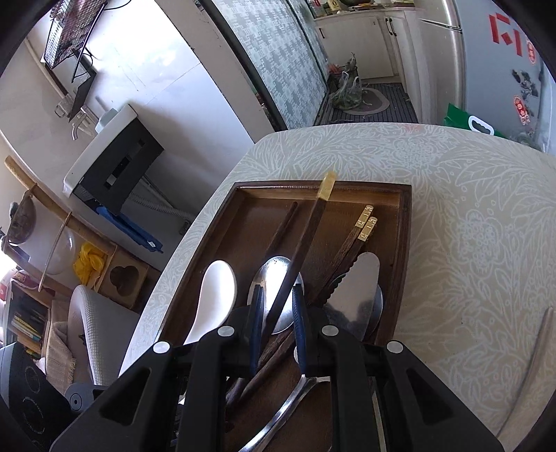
From the viewpoint of this photo, the fork handle located at 285,412 is 9.8cm away.
In camera coordinates, point 406,379 has a depth of 4.9cm.
Seen from the camera, point 436,350 lies at a depth of 9.3cm.
Relative to the camera, point 117,270 sits at a depth of 83.4cm.
